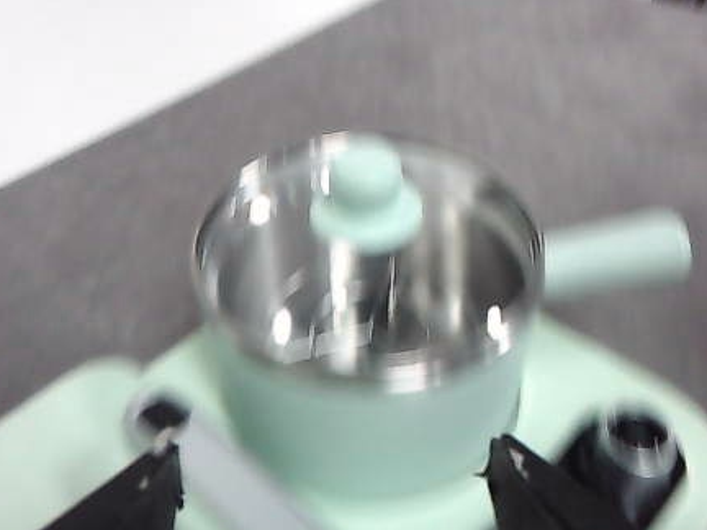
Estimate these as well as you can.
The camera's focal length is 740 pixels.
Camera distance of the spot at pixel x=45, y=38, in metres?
I'd say 0.614 m.
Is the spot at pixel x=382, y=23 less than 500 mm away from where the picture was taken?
no
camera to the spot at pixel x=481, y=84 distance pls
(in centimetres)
It's 73.9 cm away.
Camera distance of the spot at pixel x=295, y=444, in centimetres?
Approximately 31.8 cm.
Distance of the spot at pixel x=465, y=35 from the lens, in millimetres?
About 822 mm from the camera.
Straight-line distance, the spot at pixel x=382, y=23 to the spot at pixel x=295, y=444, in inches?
Best guess: 25.3 in.
